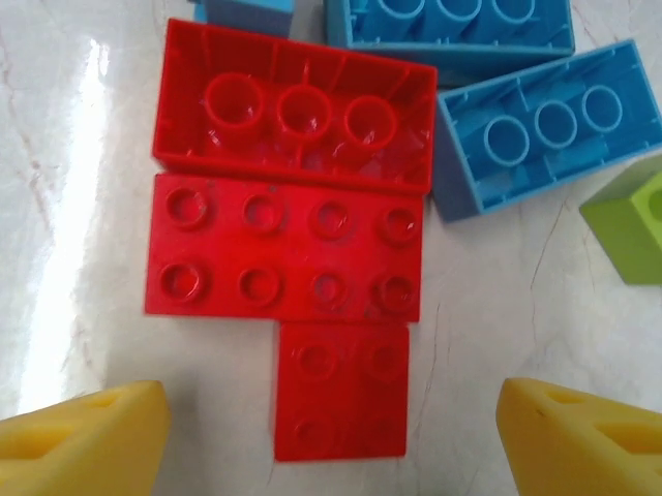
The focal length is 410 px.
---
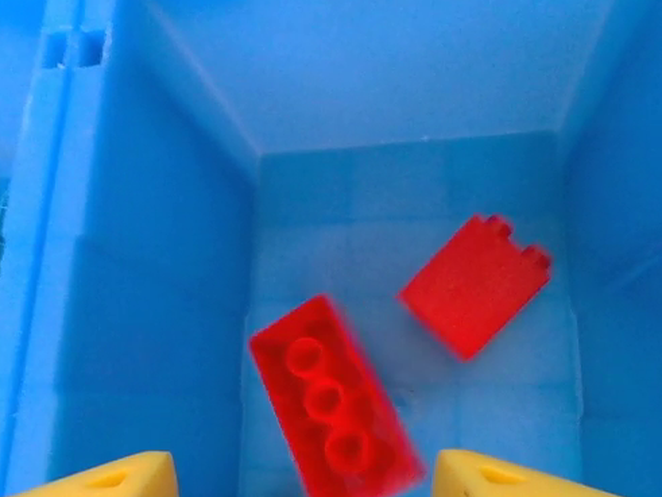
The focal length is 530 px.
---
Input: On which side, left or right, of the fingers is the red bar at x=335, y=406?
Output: Looks like right.
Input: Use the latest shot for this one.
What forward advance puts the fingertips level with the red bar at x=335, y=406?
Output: Looks like 6 centimeters.
